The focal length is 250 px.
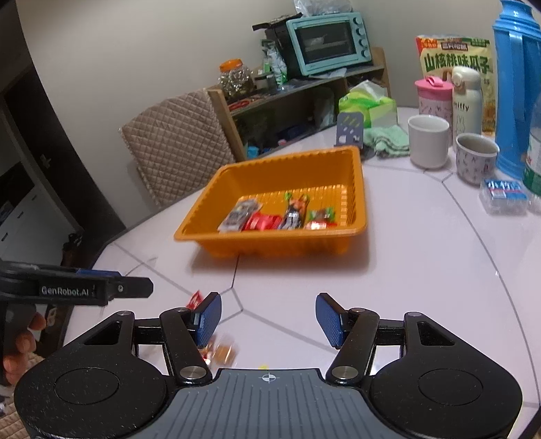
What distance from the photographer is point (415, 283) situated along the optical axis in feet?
0.897

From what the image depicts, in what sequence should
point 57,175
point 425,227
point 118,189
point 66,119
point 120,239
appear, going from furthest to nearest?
point 57,175 > point 118,189 > point 66,119 > point 120,239 > point 425,227

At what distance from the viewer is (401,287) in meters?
0.276

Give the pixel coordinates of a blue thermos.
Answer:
(518,87)

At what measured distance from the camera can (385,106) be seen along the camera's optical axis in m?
0.550

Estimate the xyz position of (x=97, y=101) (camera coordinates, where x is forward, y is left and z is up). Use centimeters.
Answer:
(101.3, 87.9, 62.2)

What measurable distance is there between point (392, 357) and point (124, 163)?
4.766 ft

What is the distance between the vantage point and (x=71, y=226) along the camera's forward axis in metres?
2.487

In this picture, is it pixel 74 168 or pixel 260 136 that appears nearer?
pixel 260 136

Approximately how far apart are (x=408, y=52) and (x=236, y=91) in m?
0.876

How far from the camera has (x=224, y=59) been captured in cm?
116.8

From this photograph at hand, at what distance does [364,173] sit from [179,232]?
35.3cm

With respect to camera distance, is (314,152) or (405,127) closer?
(314,152)

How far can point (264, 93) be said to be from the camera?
105.6cm

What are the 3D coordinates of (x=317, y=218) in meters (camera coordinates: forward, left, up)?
(0.391, -0.072, 0.002)

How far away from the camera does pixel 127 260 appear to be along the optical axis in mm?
494

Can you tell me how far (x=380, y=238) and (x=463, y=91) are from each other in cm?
34.6

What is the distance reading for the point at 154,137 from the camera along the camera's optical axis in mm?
1038
